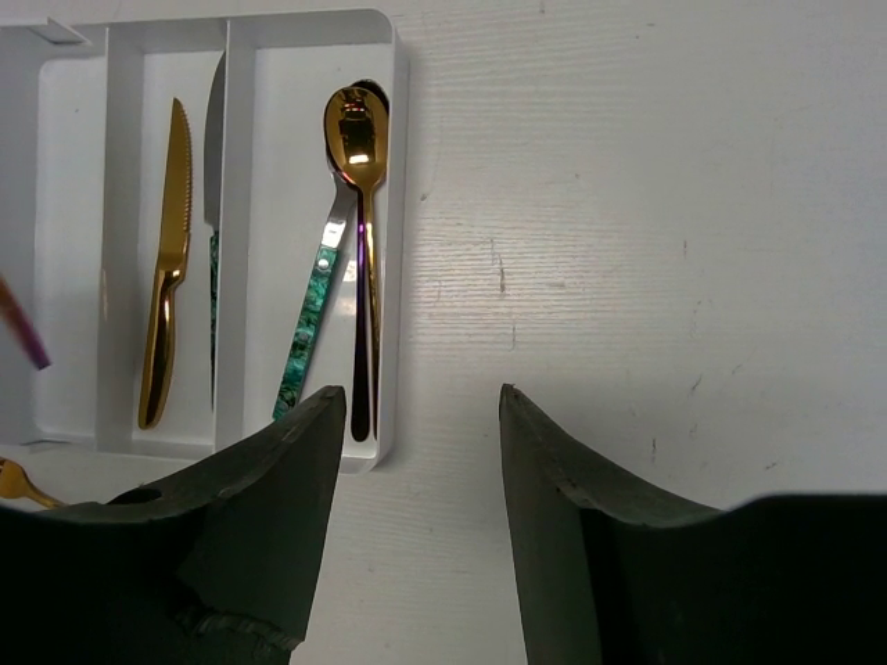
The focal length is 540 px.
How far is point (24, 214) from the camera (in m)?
0.371
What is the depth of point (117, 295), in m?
0.345
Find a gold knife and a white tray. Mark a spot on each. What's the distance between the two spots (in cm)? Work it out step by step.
Gold knife: at (168, 265), depth ≈ 35.1 cm
White tray: at (76, 250), depth ≈ 36.7 cm
Offset in the image plane ≈ 7.3 cm
Depth offset = 36.7 − 35.1 = 1.6 cm
Distance = √(offset in the image plane² + depth offset²) = √(7.3² + 1.6²) = 7.5 cm
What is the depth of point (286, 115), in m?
0.343
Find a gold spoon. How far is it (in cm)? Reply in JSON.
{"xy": [354, 132], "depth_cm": 31.0}
